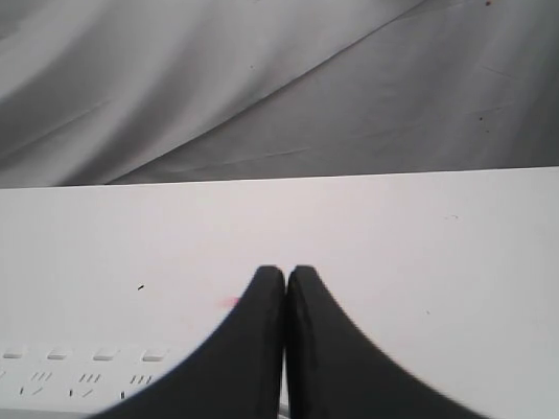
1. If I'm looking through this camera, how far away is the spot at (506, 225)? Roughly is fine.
Roughly 56 cm.
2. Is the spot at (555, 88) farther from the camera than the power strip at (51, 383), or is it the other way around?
The spot at (555, 88).
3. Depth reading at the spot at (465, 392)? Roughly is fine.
Roughly 37 cm.
